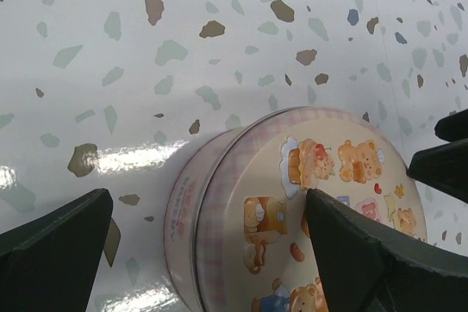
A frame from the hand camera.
I need to move sideways to line up with the tin lid seen at column 260, row 289, and the move is 0.9 inches right.
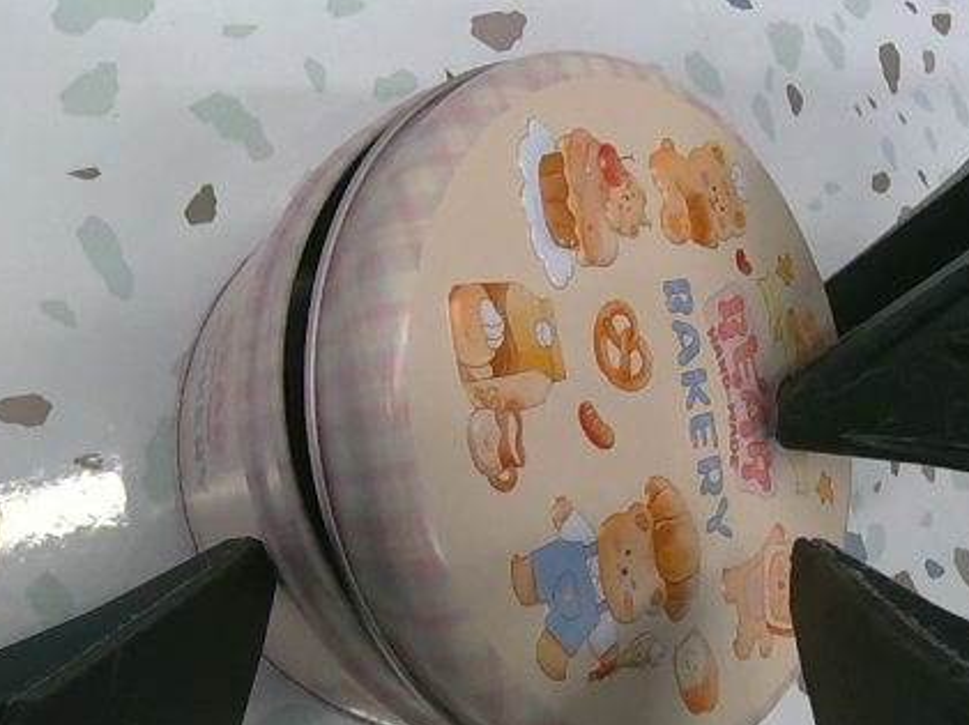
I need to move sideways to line up with the lid seen at column 569, row 300, and the move is 0.3 inches right.
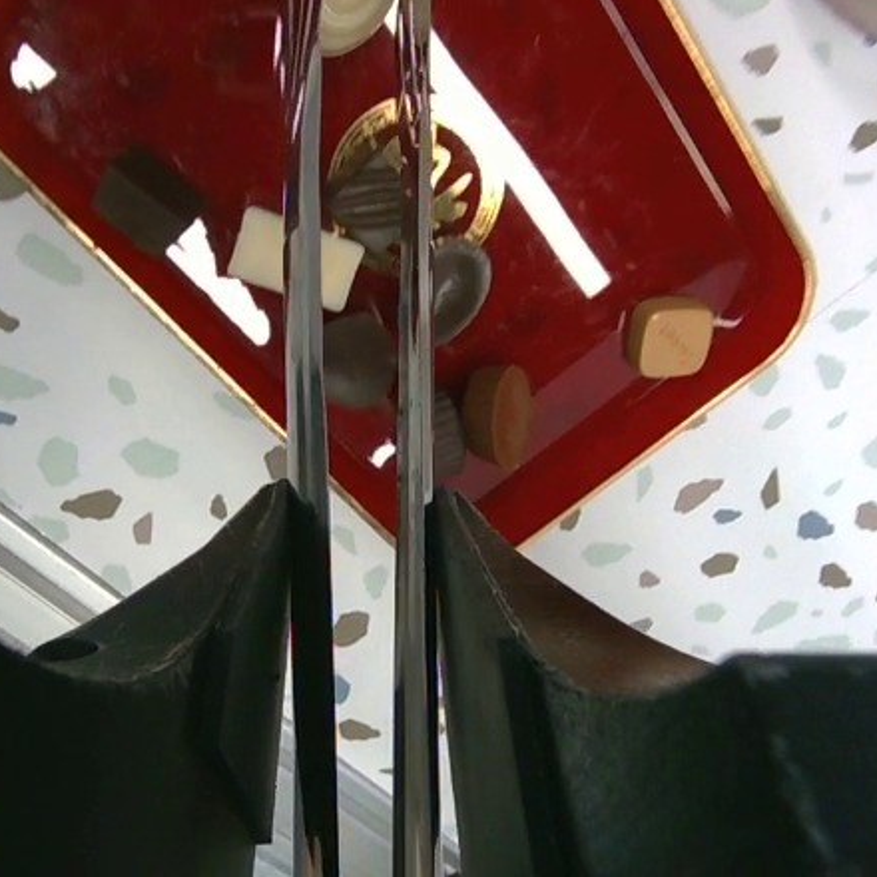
I need to move sideways to line up with the red tray seen at column 144, row 18, and the move is 2.4 inches left.
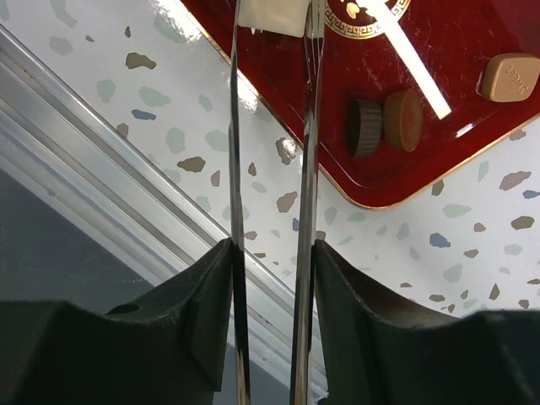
I need to move sideways to line up with the chocolate seen at column 403, row 111, and the move is 2.9 inches right.
